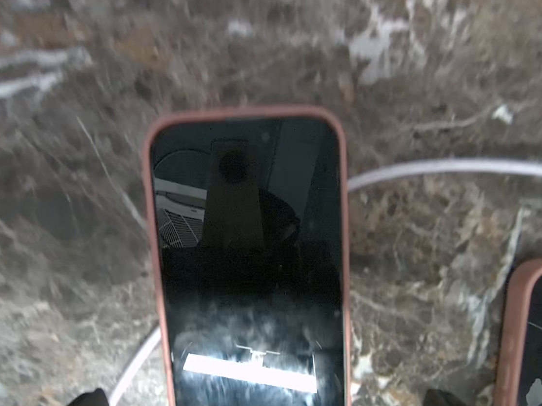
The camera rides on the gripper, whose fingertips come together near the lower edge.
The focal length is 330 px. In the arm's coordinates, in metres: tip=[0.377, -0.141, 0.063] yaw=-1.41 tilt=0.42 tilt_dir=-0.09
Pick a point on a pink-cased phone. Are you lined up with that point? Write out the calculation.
Pink-cased phone: at (250, 301)
Where the gripper would land: (253, 346)
Offset right in the picture ≈ -0.001 m
Offset up in the picture ≈ 0.017 m
Picture right, in the arm's axes = (cos(yaw), sin(yaw)) = (cos(-1.41), sin(-1.41)) = (0.160, -0.987)
Picture up, in the arm's axes = (-sin(yaw), cos(yaw)) = (0.987, 0.160)
Move = offset right · picture right + offset up · picture up = -0.001 · (0.160, -0.987) + 0.017 · (0.987, 0.160) = (0.017, 0.004) m
Target = tip + move = (0.377, -0.141) + (0.017, 0.004) = (0.394, -0.137) m
Distance to move = √(0.017² + 0.004²) = 0.017 m
Lined up (within 0.02 m)? 0.017 < 0.02, so yes
